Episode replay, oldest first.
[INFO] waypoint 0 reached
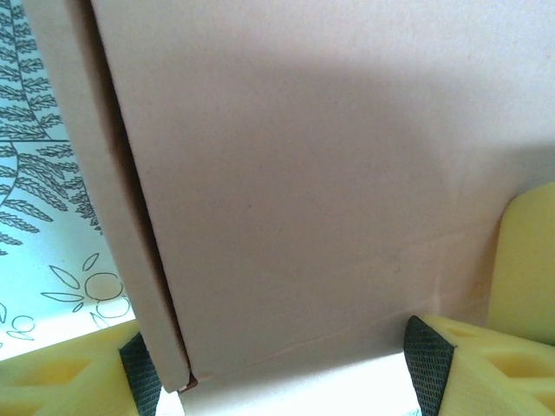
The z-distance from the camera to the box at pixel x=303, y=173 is 6.7 cm.
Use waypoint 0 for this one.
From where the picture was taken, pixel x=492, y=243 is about 9.3 cm away.
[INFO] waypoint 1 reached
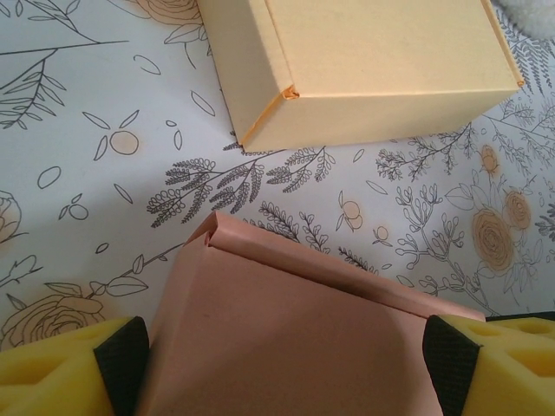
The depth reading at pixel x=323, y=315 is 8.8 cm.
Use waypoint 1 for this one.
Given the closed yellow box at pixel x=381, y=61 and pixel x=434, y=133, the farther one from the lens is pixel x=434, y=133.
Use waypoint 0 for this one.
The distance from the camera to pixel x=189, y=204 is 6.2 cm.
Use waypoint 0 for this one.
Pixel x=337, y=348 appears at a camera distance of 9.1 cm.
